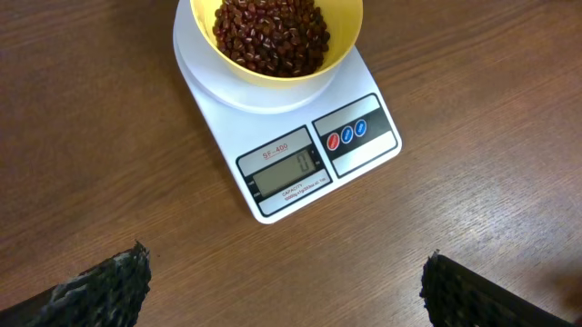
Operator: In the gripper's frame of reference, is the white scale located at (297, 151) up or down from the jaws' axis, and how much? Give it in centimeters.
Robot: down by 3.0 cm
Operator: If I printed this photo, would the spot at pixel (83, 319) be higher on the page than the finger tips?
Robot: no
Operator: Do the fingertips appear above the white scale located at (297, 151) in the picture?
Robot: no
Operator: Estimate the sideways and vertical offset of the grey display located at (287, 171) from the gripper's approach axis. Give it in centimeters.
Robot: left by 0.3 cm, then down by 4.4 cm
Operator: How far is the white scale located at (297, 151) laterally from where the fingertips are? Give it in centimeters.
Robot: right by 0.6 cm
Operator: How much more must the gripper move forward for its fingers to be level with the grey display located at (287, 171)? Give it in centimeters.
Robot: about 15.3 cm
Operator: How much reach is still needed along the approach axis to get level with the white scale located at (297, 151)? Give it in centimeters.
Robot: about 16.2 cm
